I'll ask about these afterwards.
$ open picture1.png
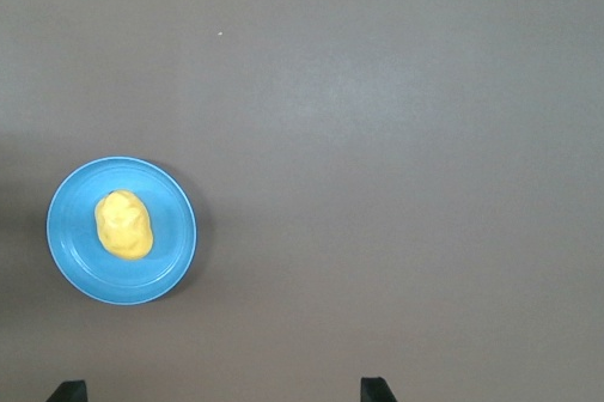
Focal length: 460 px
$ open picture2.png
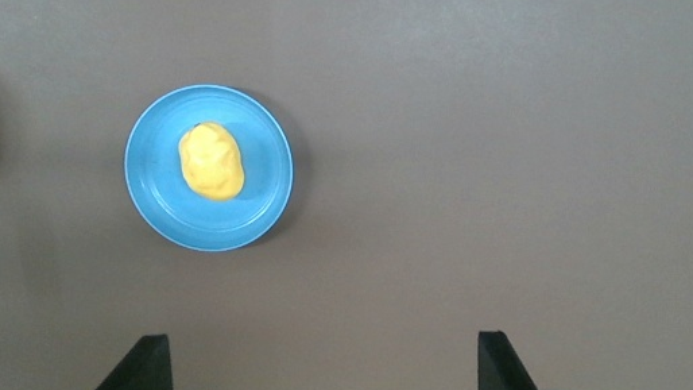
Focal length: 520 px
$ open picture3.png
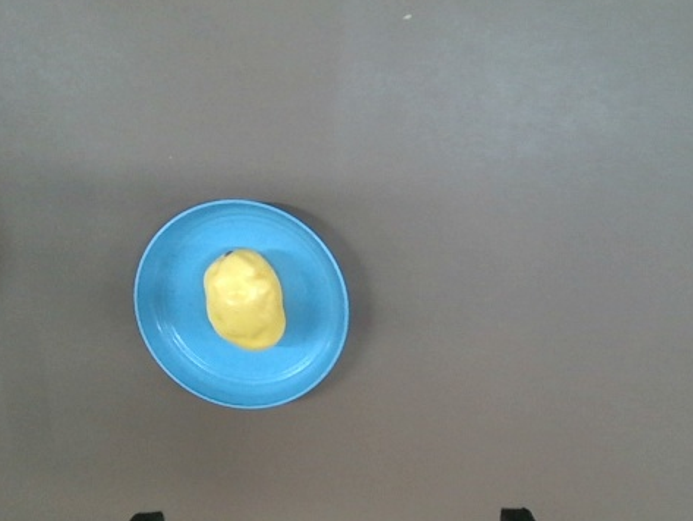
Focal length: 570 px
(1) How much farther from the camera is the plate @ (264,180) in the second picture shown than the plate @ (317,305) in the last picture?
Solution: 0.097 m.
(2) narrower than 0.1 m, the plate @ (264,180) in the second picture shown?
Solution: No.
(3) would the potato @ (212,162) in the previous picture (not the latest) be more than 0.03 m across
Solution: Yes.
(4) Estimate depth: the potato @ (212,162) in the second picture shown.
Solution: 0.573 m.
